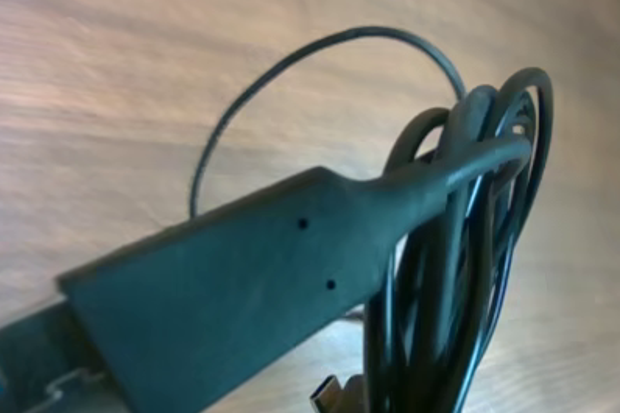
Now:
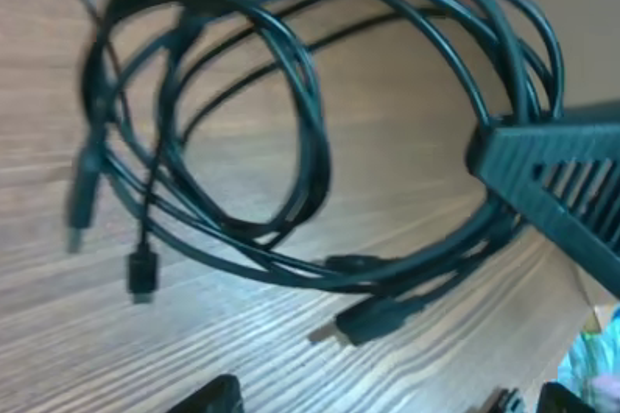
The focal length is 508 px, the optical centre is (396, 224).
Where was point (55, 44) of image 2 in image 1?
[363, 62]
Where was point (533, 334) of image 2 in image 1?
out of view
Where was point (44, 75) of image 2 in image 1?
[349, 88]
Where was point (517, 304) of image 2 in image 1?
out of view
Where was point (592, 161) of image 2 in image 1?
moved
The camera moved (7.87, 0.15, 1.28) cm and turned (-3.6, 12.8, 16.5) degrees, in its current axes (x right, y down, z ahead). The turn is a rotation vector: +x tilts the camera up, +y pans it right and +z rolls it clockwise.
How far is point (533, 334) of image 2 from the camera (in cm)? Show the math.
Match in image 1: out of view, so can't triangulate
Estimated depth ≈ 70.6 cm
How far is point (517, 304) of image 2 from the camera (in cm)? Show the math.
Match in image 1: out of view, so can't triangulate
Estimated depth ≈ 69.5 cm
